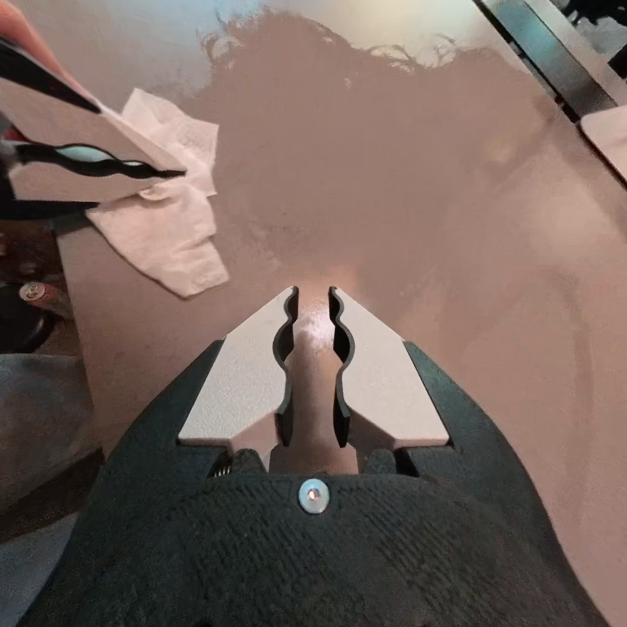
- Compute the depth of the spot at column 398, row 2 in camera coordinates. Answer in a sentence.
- Relative to the camera, the spot at column 398, row 2 sits at a depth of 36.5 cm.
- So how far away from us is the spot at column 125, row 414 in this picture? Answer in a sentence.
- The distance from the camera to the spot at column 125, row 414 comes out to 16.1 cm.
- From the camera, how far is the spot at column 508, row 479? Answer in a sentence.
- The depth of the spot at column 508, row 479 is 5.6 cm.
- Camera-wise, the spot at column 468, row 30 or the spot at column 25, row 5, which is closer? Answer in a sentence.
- Of the spot at column 468, row 30 and the spot at column 25, row 5, the lower depth value goes to the spot at column 25, row 5.
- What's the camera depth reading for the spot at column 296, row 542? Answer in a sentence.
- In this image, the depth of the spot at column 296, row 542 is roughly 4.4 cm.
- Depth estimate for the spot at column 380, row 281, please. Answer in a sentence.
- The picture puts the spot at column 380, row 281 at a depth of 22.2 cm.
